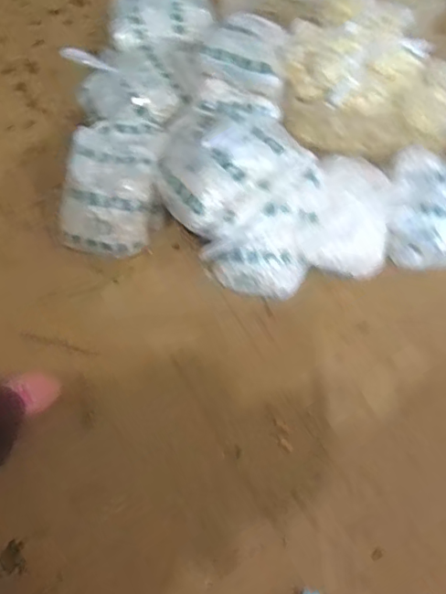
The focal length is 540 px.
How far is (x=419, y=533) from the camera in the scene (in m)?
1.213

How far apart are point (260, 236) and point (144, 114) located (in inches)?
18.72

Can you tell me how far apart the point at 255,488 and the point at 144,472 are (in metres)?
0.245

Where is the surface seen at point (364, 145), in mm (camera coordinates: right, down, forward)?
(377, -405, 1423)

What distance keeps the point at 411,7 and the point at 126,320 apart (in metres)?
1.059

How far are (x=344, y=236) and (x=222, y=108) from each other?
439mm

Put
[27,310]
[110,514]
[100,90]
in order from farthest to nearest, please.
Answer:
[100,90] > [27,310] > [110,514]

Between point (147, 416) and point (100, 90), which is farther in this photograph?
point (100, 90)

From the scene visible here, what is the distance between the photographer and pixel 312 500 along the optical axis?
120.9 centimetres

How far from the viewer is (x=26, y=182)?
1402mm

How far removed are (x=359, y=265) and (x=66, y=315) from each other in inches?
28.65

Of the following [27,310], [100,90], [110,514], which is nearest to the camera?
[110,514]

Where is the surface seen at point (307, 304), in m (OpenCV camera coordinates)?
(0.210, 0.018, 1.339)

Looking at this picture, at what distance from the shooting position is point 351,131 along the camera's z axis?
140.1cm

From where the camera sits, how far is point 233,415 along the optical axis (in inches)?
49.23

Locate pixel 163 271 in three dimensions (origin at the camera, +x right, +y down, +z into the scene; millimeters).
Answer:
(-148, -63, 1323)

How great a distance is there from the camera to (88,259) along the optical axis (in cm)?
131.3

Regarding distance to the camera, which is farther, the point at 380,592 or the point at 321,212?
the point at 321,212

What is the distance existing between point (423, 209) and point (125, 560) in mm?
1047

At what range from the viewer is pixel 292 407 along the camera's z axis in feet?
4.162

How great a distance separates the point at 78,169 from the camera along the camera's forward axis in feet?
4.087

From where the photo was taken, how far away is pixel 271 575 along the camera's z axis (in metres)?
1.140

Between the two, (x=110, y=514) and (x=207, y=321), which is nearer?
(x=110, y=514)
